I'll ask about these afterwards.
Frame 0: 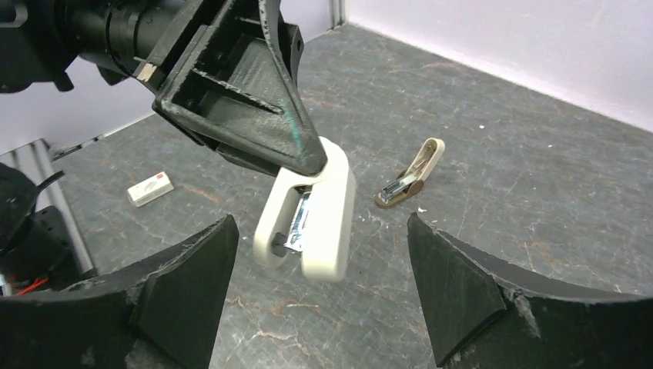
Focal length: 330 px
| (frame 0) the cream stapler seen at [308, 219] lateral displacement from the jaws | left 0.006 m |
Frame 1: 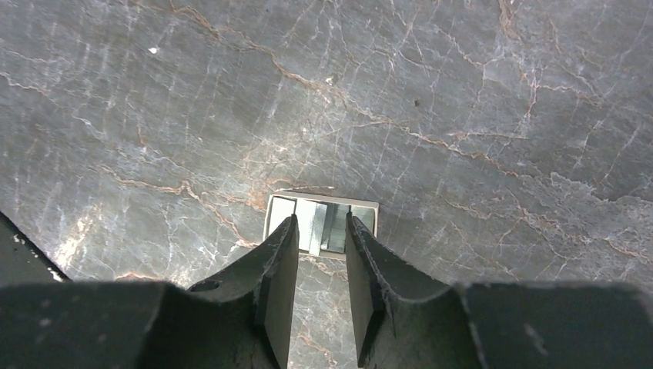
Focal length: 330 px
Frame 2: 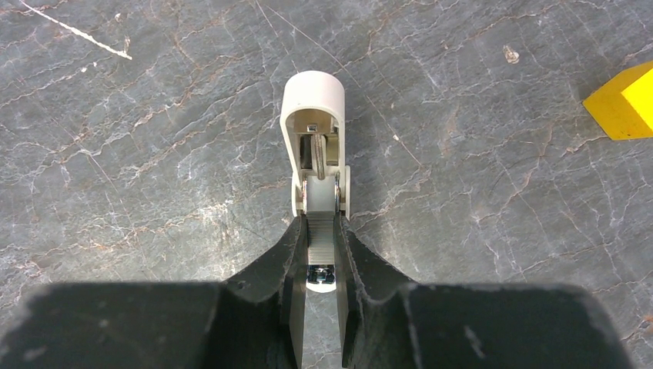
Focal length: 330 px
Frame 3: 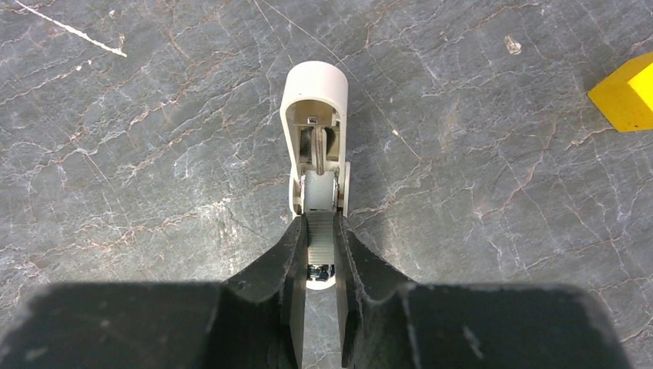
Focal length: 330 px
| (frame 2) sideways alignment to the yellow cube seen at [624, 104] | right 0.134 m |
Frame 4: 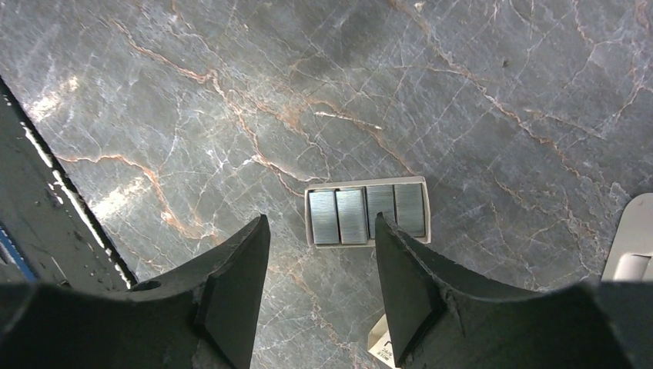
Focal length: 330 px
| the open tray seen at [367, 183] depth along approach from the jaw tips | 0.021 m |
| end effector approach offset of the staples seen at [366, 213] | 0.010 m |
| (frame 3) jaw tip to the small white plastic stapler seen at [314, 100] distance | 0.057 m |
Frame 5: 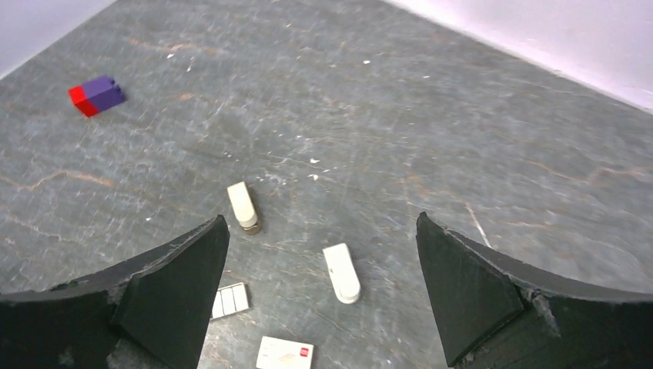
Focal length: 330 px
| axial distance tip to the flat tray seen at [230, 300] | 0.054 m |
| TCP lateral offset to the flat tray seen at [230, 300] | left 0.104 m |
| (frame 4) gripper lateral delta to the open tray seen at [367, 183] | right 0.022 m |
